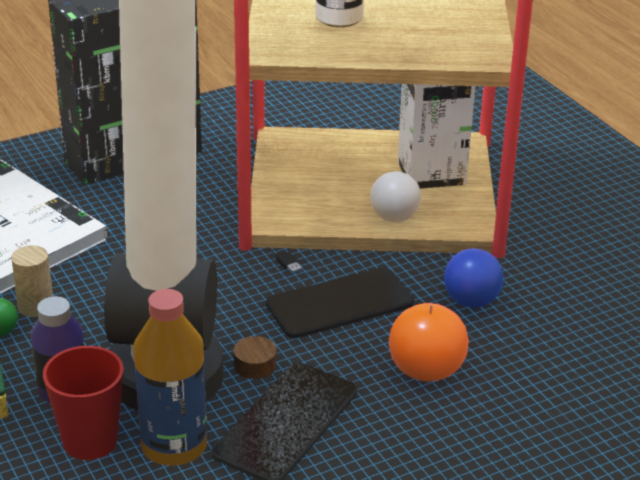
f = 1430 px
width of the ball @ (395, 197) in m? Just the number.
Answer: 0.06
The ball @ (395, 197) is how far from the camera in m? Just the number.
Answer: 1.59
